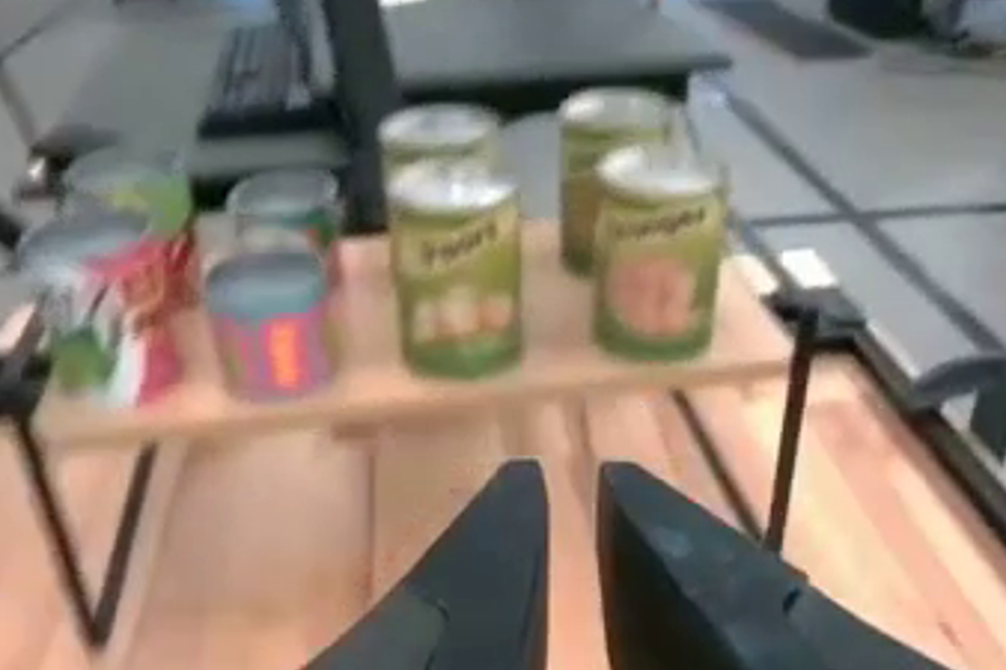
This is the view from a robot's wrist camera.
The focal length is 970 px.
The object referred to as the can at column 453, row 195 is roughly 10.9 centimetres long.
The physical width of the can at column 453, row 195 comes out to 6.4 centimetres.
